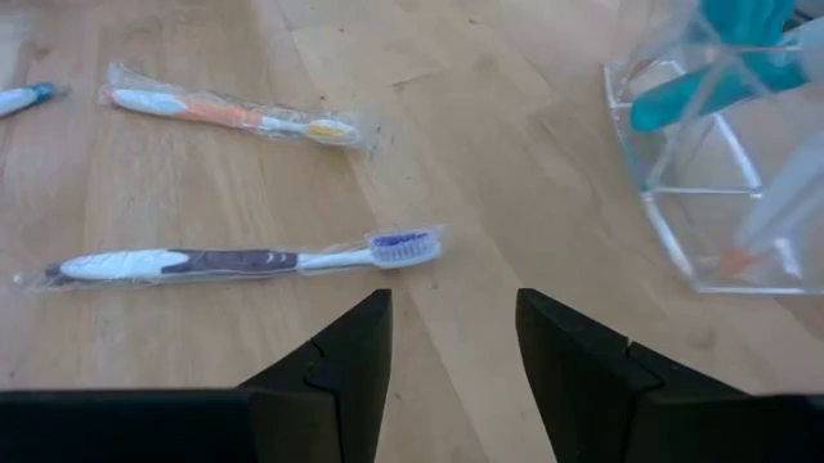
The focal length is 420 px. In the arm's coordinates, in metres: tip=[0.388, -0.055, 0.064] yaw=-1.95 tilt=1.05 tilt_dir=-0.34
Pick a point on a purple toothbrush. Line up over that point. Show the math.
Purple toothbrush: at (245, 263)
Going straight down, the gripper lands at: (453, 387)
Error right in the image ≈ -0.090 m
Error up in the image ≈ 0.053 m
Image right, in the arm's axes = (cos(yaw), sin(yaw)) = (cos(-1.95), sin(-1.95)) = (-0.370, -0.929)
Image up, in the arm's axes = (-sin(yaw), cos(yaw)) = (0.929, -0.370)
Move = error right × image right + error up × image up = -0.090 × (-0.370, -0.929) + 0.053 × (0.929, -0.370) = (0.083, 0.064) m
New position = tip + move = (0.388, -0.055) + (0.083, 0.064) = (0.471, 0.009) m
Distance to move = √(0.083² + 0.064²) = 0.105 m
Lined up before moving (within 0.02 m)? 0.105 ≥ 0.02, so no
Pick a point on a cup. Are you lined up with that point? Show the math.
Cup: at (721, 193)
Going straight down, the gripper lands at: (453, 387)
Error right in the image ≈ 0.141 m
Error up in the image ≈ 0.094 m
Image right, in the arm's axes = (cos(yaw), sin(yaw)) = (cos(-1.95), sin(-1.95)) = (-0.370, -0.929)
Image up, in the arm's axes = (-sin(yaw), cos(yaw)) = (0.929, -0.370)
Move = error right × image right + error up × image up = 0.141 × (-0.370, -0.929) + 0.094 × (0.929, -0.370) = (0.035, -0.166) m
New position = tip + move = (0.388, -0.055) + (0.035, -0.166) = (0.423, -0.221) m
Distance to move = √(0.035² + (-0.166)²) = 0.170 m
Lined up (within 0.02 m)? 0.170 ≥ 0.02, so no
